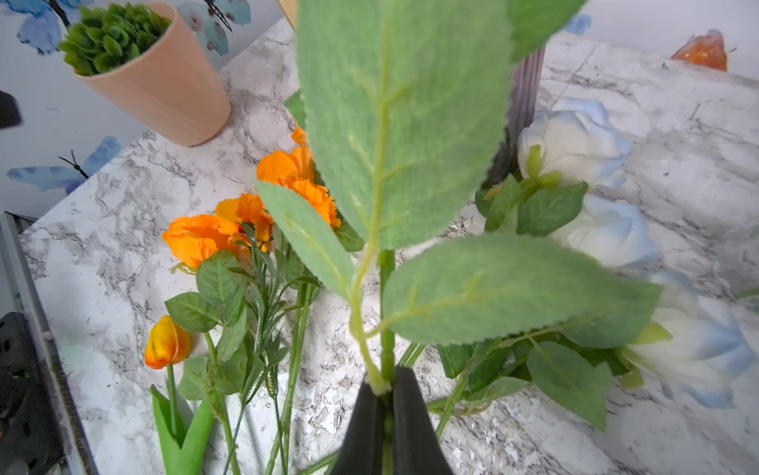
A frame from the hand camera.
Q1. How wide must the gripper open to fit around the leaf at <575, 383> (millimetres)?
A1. 30 mm

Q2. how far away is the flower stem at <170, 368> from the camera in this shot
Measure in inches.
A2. 10 in

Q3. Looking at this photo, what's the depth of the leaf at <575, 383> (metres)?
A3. 0.16 m

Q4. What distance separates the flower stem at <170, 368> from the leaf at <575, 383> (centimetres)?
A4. 34 cm

